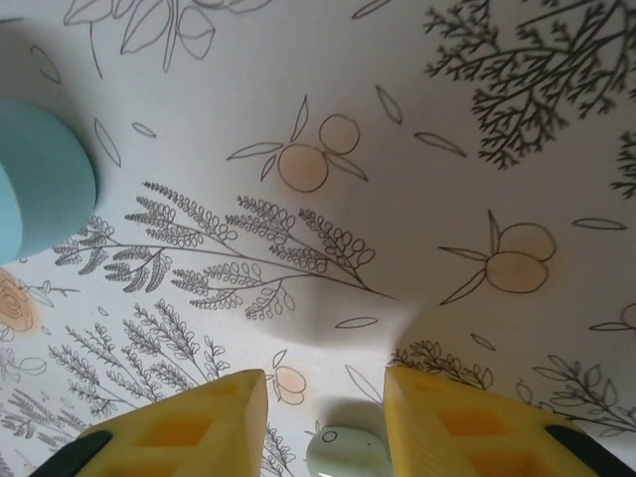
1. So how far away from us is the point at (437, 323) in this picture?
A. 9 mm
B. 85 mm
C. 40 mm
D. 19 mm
B.
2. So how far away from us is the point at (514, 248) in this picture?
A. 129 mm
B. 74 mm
B.
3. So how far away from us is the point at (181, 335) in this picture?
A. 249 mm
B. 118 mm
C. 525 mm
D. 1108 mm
B.
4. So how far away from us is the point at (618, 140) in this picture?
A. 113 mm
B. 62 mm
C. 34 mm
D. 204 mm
B.
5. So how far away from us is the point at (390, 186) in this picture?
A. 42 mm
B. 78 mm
B.
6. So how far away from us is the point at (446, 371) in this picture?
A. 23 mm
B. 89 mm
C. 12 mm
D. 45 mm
B.
